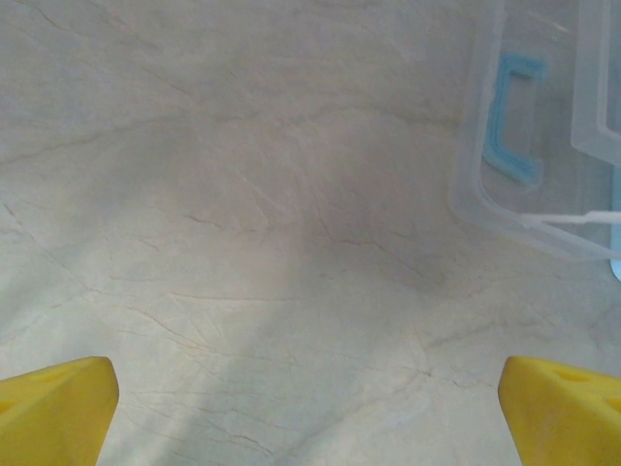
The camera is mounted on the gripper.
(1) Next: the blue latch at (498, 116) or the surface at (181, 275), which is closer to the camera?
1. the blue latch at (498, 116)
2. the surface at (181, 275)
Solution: 2.
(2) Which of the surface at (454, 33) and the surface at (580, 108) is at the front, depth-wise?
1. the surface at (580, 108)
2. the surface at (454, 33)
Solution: 1.
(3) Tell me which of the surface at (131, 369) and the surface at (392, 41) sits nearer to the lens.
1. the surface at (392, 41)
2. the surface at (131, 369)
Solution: 2.
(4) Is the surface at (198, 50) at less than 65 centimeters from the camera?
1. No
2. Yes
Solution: 2.
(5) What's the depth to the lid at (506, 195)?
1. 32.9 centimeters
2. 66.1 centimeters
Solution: 1.
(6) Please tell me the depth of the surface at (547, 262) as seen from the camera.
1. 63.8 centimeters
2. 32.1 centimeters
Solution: 2.
